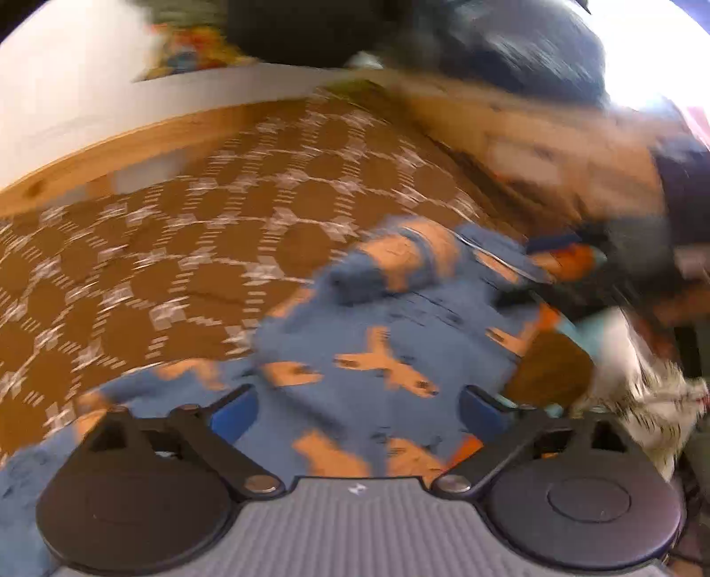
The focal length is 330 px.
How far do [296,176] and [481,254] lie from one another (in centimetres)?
24.4

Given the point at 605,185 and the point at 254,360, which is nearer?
the point at 254,360

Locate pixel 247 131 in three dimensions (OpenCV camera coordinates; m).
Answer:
(-0.187, -0.298, 0.471)

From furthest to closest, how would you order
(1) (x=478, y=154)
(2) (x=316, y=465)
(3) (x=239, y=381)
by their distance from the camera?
(1) (x=478, y=154), (3) (x=239, y=381), (2) (x=316, y=465)

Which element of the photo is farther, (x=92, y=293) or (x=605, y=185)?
(x=605, y=185)

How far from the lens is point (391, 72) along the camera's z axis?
0.555m

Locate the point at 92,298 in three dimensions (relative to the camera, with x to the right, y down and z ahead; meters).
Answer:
(-0.287, -0.012, 0.269)

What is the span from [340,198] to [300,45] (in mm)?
223

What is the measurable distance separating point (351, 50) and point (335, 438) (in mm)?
455

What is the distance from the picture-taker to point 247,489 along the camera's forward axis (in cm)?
5.7

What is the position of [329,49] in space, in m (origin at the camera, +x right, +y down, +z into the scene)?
(-0.039, -0.341, 0.333)

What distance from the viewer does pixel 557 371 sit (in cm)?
24.1

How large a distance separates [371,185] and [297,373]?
0.247m

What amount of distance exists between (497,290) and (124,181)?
52.1 cm

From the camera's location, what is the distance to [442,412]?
0.755ft

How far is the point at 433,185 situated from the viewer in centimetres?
38.9

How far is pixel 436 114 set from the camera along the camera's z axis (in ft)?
1.724

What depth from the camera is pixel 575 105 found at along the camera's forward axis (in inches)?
13.97

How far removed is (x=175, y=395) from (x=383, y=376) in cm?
16.4

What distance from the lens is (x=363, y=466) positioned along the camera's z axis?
0.661 ft

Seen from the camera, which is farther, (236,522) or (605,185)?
(605,185)

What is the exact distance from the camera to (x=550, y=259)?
328 mm

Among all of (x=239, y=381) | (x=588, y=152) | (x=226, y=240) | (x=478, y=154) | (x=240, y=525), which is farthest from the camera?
(x=478, y=154)
